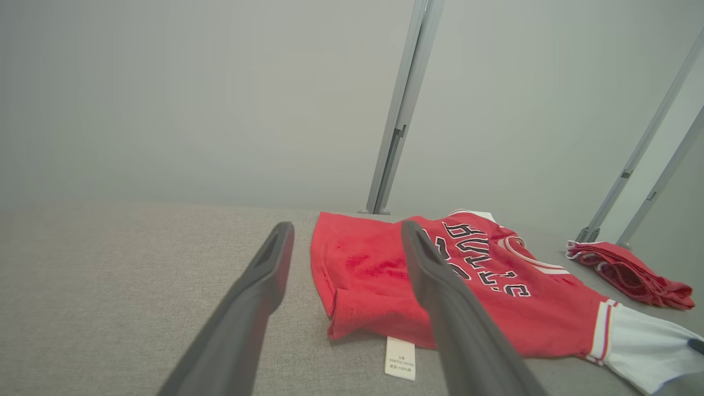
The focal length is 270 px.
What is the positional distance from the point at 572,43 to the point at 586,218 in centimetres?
70.2

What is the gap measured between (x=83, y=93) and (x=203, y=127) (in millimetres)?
224

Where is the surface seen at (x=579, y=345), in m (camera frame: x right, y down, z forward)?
(0.233, 0.157, 0.269)

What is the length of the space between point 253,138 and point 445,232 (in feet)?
1.558

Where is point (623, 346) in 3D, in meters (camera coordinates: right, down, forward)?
(0.292, 0.164, 0.275)

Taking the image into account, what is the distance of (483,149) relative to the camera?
2.760ft

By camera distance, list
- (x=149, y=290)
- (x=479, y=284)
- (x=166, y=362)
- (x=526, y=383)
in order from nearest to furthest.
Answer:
(x=526, y=383)
(x=166, y=362)
(x=149, y=290)
(x=479, y=284)

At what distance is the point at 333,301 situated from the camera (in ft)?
0.867

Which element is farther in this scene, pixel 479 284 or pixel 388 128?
pixel 388 128

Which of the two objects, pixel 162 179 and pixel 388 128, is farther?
pixel 388 128

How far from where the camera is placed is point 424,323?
247 millimetres

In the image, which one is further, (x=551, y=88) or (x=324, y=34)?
(x=551, y=88)

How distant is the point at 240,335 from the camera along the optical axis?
63 mm

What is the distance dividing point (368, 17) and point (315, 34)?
12.7 centimetres

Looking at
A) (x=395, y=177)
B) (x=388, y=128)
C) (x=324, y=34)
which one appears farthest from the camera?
(x=395, y=177)

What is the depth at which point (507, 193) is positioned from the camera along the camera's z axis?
0.937 m

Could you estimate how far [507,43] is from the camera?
0.714m

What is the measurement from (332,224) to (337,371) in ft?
0.752

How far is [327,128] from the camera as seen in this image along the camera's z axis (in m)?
0.687

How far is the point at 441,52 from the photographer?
693 mm

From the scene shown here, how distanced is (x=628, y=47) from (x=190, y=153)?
4.196 ft

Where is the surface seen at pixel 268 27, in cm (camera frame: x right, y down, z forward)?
(-17.1, -34.1, 56.0)

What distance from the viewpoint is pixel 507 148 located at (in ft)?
2.811
